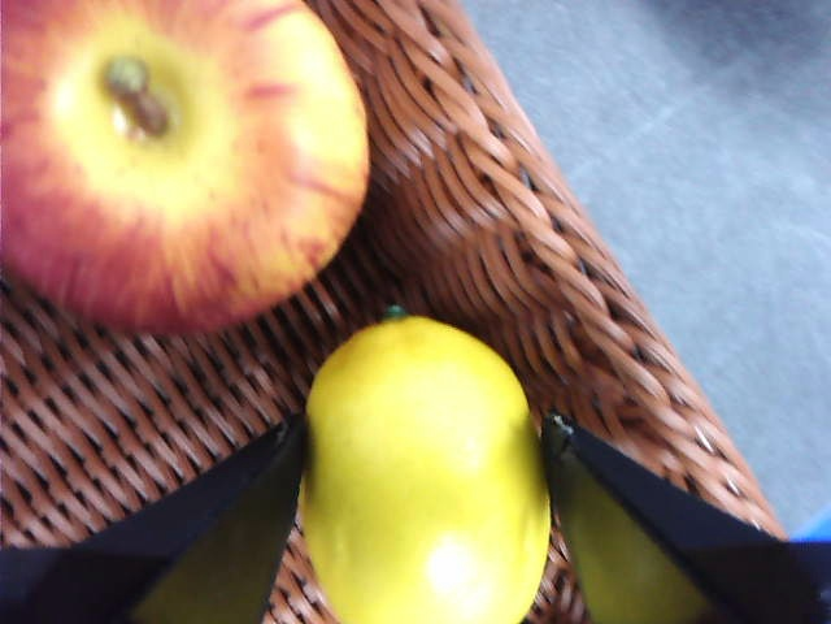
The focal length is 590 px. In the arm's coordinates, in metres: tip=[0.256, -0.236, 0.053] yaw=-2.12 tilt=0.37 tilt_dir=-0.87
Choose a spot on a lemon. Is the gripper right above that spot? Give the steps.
Lemon: at (422, 473)
Spot straight below the gripper: (424, 432)
Offset right in the image ≈ -0.003 m
Offset up in the image ≈ -0.003 m
Image right, in the arm's axes = (cos(yaw), sin(yaw)) = (cos(-2.12), sin(-2.12)) = (-0.522, -0.853)
Image up, in the arm's axes = (-sin(yaw), cos(yaw)) = (0.853, -0.522)
Move = offset right × image right + offset up × image up = -0.003 × (-0.522, -0.853) + (-0.003) × (0.853, -0.522) = (-0.001, 0.004) m
New position = tip + move = (0.256, -0.236) + (-0.001, 0.004) = (0.255, -0.232) m
Distance to move = √((-0.001)² + 0.004²) = 0.004 m
Lined up (within 0.02 m)? 0.004 < 0.02, so yes
